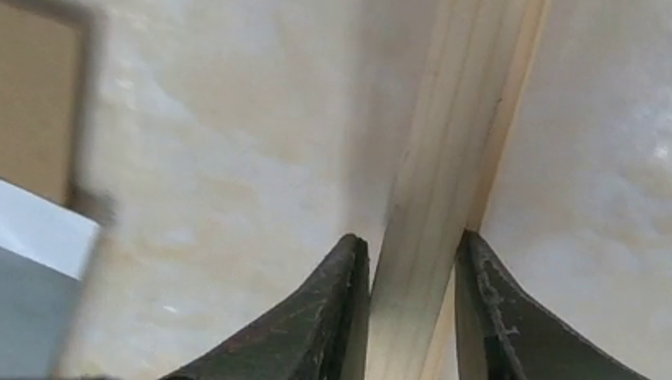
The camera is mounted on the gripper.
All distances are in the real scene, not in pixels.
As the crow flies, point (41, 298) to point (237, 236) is 5.4 cm.
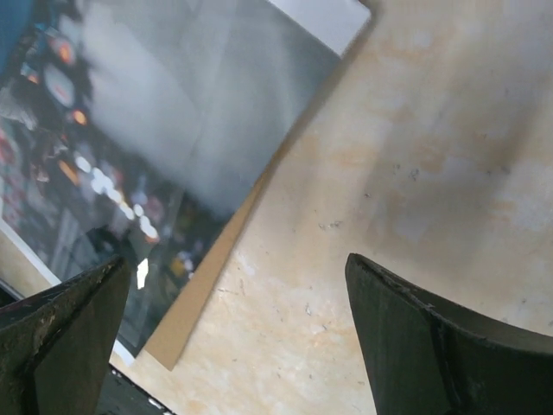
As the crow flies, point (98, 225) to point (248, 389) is 14.5 cm.
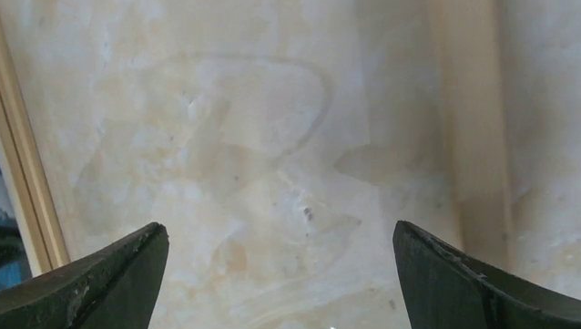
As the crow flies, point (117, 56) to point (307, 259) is 16.1 cm.
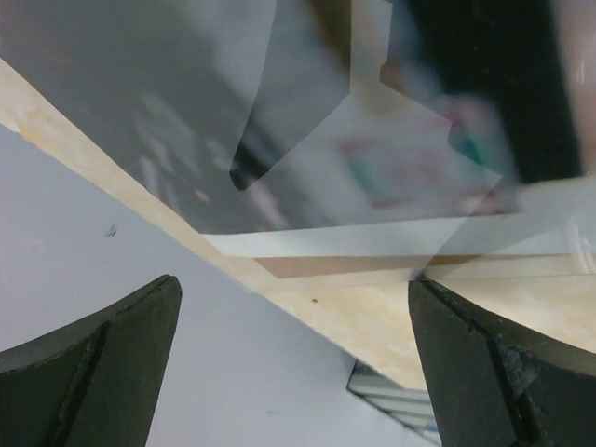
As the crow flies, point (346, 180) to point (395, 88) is 3.6 cm.
